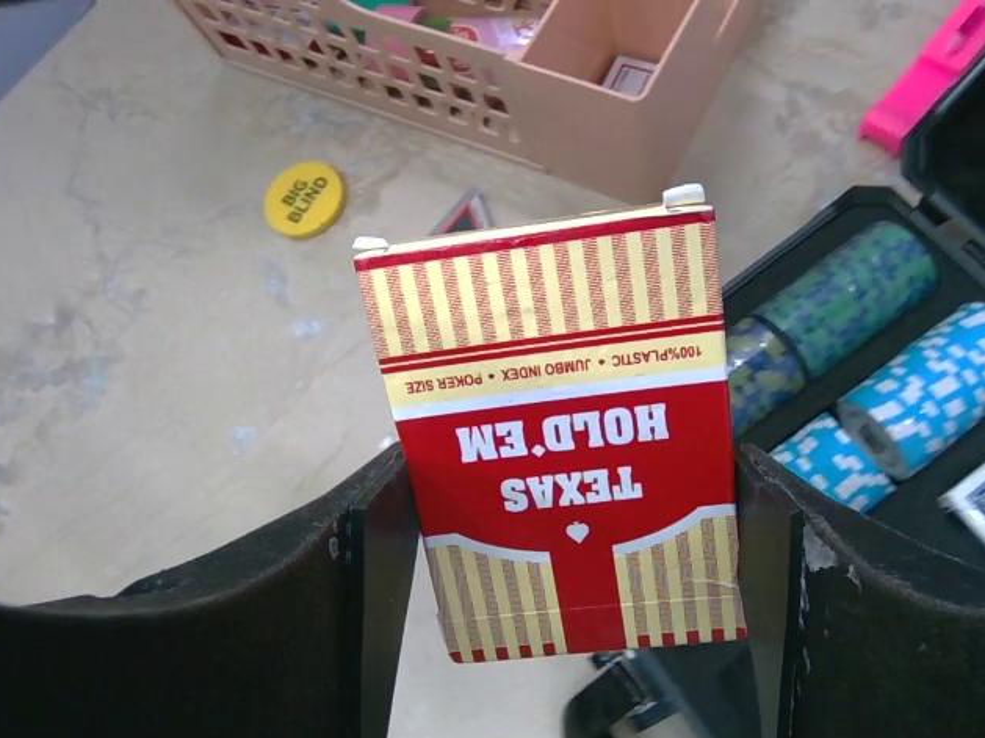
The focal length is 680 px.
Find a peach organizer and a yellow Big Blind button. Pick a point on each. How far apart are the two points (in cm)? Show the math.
Peach organizer: at (523, 102), depth ≈ 33.4 cm
Yellow Big Blind button: at (306, 191), depth ≈ 40.6 cm
Difference across the image ≈ 13.9 cm
Depth difference = 40.6 − 33.4 = 7.2 cm
Distance = √(difference across the image² + depth difference²) = √(13.9² + 7.2²) = 15.7 cm
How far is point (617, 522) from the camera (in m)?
0.133
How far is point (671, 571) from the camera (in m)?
0.135
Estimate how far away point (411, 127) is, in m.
0.415
